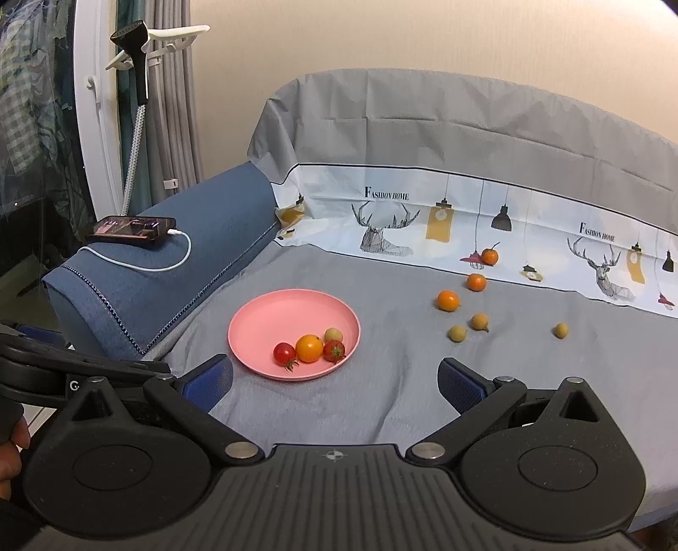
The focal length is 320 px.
What's nearer the camera in this picture, the surface at (271, 251) or the surface at (222, 417)? Use a full sentence.
From the camera's viewpoint, the closer of the surface at (271, 251) and the surface at (222, 417) is the surface at (222, 417).
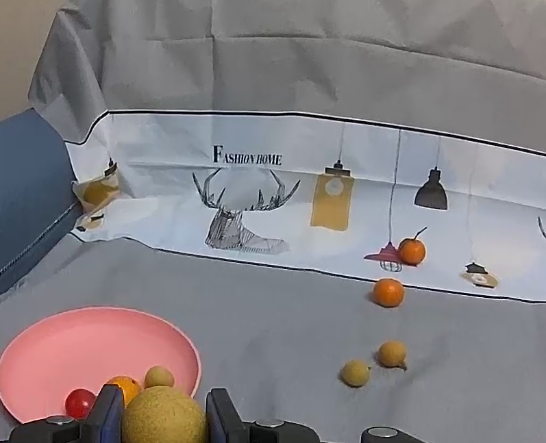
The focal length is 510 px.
What's nearer the camera in this picture, the surface at (36, 199) or the surface at (146, 440)? Use a full sentence.
From the camera's viewpoint, the closer of the surface at (36, 199) and the surface at (146, 440) is the surface at (146, 440).
